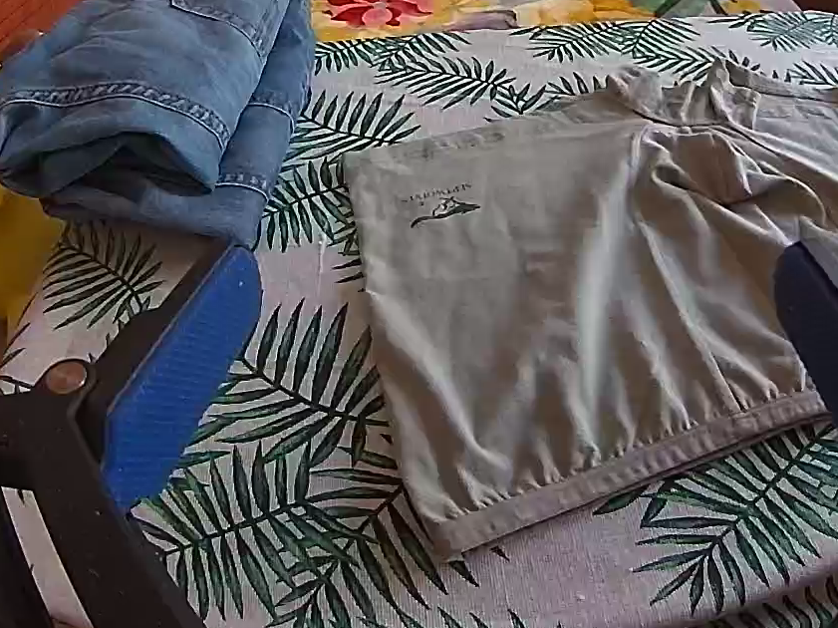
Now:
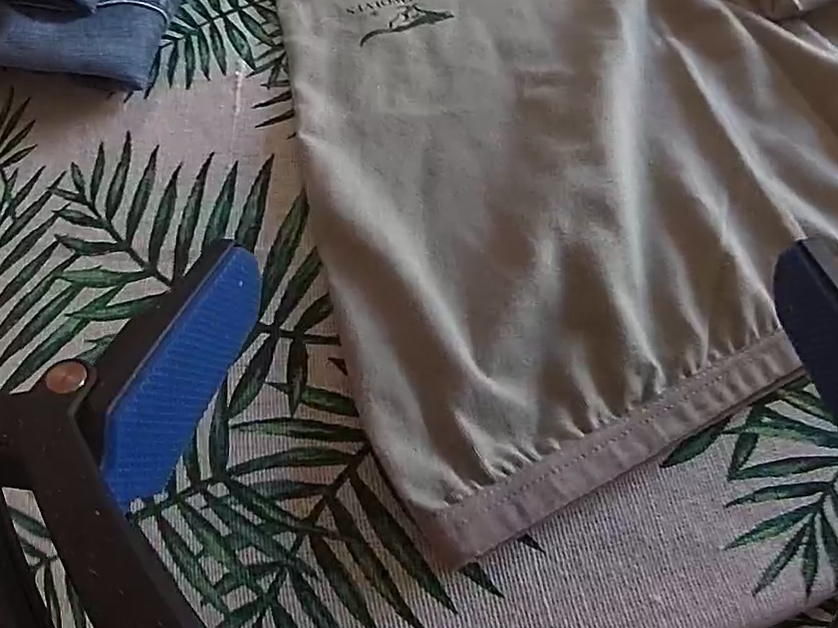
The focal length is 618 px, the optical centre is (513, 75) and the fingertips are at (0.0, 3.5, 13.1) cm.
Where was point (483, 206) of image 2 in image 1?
[490, 343]
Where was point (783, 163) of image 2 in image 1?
[714, 317]
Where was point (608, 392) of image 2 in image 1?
[559, 462]
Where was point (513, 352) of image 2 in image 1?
[499, 434]
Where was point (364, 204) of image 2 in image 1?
[410, 339]
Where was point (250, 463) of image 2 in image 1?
[322, 495]
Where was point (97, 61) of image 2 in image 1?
[216, 227]
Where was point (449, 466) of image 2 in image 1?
[451, 498]
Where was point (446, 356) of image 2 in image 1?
[456, 434]
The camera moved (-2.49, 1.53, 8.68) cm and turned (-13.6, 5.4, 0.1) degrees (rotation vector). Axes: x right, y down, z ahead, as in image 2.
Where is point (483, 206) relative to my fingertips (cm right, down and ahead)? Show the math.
In image 1: (490, 343)
Lens distortion: noticeable, but triangulation still works here
With the camera's turn undone = (490, 343) rotated by (13.6, -5.4, -0.1) degrees = (435, 184)
Disparity in x = 435 - 483 = -48 px
Pixels from centre = 435 - 513 = -78 px
Depth = (focal length · move right - pixels from centre · move ahead) / disparity = (618 · (-2.49) - (-78) · 8.68) / (-48) = (-1538.82 - (-677.04)) / (-48) = -861.78 / (-48) = 18.0 cm
Right of the camera = (x - centre x) · depth / focal length = (483 - 513) · 18.0 / 618 = -0.9 cm
Down from the camera = (y - centre y) · depth / focal length = (206 - 75) · 18.0 / 618 = 3.8 cm
Offset = (right, down, depth) - fingertips = (-0.9, 3.8, 18.0) - (0.0, 3.5, 13.1) = (-0.9, 0.3, 4.9) cm
Would the fingertips close on that exact spot? no
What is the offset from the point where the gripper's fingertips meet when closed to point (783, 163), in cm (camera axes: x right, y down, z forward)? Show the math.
In image 1: (714, 317)
Lens distortion: noticeable, but triangulation still works here
With the camera's turn undone = (714, 317) rotated by (13.6, -5.4, -0.1) degrees = (642, 155)
Disparity in x = 642 - 783 = -141 px
Pixels from centre = 642 - 513 = 129 px
Depth = (focal length · move right - pixels from centre · move ahead) / disparity = (618 · (-2.49) - 129 · 8.68) / (-141) = (-1538.82 - 1119.72) / (-141) = -2658.54 / (-141) = 18.9 cm
Right of the camera ≈ 9.0 cm
Down from the camera ≈ 2.9 cm
Offset = (right, down, depth) - fingertips = (9.0, 2.9, 18.9) - (0.0, 3.5, 13.1) = (9.0, -0.6, 5.8) cm
Would the fingertips close on that exact spot? no
